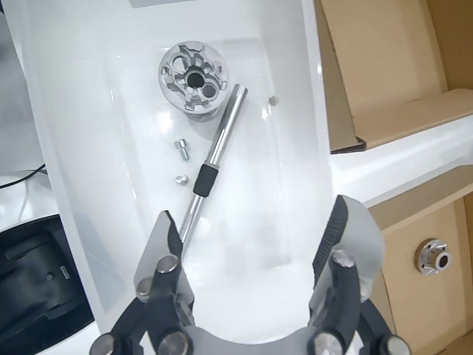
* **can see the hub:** yes
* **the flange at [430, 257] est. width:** 2.1 in
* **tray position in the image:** [76, 112]
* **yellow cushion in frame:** no
